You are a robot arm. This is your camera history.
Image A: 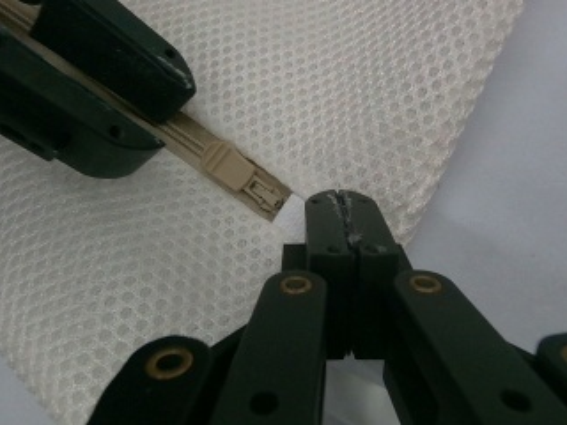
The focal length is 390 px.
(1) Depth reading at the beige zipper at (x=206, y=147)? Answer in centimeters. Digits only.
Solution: 12.9
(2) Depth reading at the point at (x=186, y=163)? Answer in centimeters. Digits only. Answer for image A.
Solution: 13.1
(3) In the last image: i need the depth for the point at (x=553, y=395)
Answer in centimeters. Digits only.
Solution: 4.3
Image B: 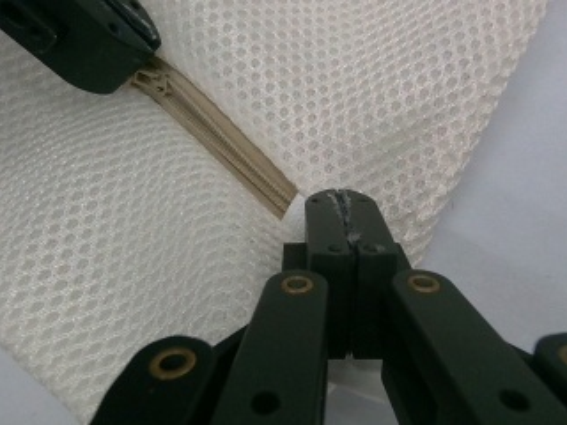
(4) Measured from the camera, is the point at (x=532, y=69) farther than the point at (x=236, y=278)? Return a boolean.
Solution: true
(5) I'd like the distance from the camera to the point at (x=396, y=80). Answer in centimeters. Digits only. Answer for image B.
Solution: 11.6
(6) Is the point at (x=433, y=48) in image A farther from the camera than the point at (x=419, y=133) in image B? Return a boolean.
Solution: true
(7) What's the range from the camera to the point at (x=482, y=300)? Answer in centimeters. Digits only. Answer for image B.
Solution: 9.8
